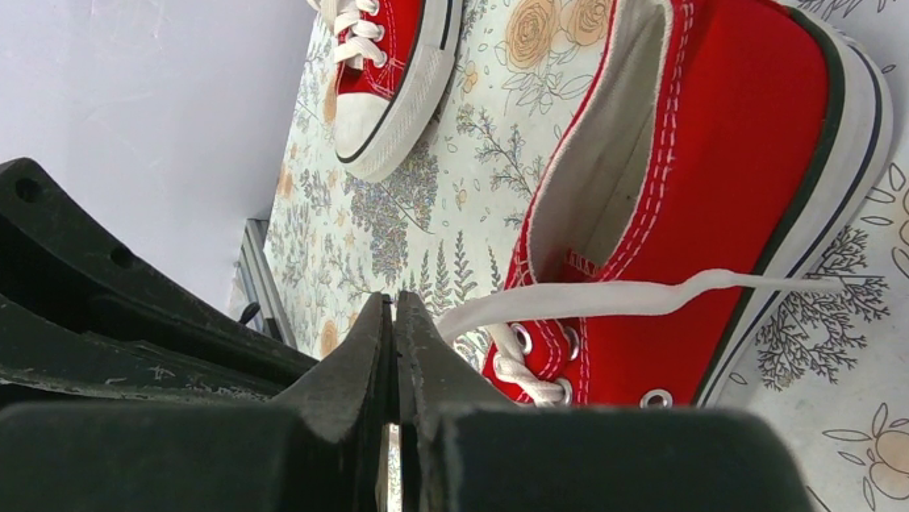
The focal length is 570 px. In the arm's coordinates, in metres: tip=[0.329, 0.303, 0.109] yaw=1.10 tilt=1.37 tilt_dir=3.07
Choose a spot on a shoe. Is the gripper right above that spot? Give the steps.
Shoe: at (720, 157)
Where the gripper would land: (484, 308)
Error right in the picture: about 0.059 m
Error up in the picture: about 0.030 m
Picture right, in the arm's axes = (cos(yaw), sin(yaw)) = (cos(1.10), sin(1.10)) = (0.454, 0.891)
Picture up, in the arm's axes = (-sin(yaw), cos(yaw)) = (-0.891, 0.454)
Move = error right * picture right + error up * picture up = 0.059 * (0.454, 0.891) + 0.030 * (-0.891, 0.454) = (0.000, 0.066) m
New position = tip + move = (0.329, 0.303) + (0.000, 0.066) = (0.329, 0.369) m
Distance to move = sqrt(0.000^2 + 0.066^2) = 0.066 m
Lined up (within 0.02 m)? 0.066 >= 0.02, so no
